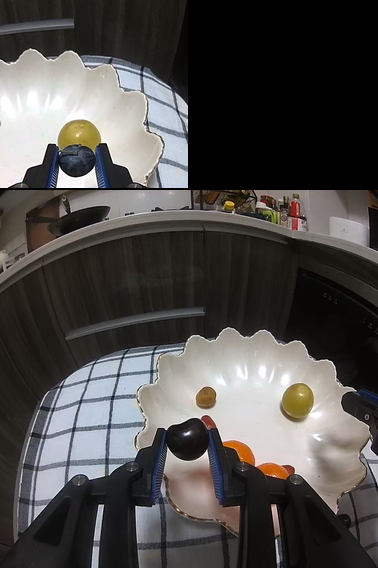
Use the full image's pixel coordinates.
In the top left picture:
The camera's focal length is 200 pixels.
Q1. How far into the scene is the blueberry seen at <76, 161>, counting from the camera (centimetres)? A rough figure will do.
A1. 11 cm.

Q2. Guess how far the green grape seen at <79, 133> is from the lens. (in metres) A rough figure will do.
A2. 0.21 m.

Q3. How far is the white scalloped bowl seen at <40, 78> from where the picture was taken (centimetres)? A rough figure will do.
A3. 29 cm.

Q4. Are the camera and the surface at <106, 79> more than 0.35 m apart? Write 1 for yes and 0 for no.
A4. 0

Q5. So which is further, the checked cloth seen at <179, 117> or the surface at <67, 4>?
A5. The surface at <67, 4>.

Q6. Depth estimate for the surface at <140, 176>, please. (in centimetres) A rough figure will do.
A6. 17 cm.

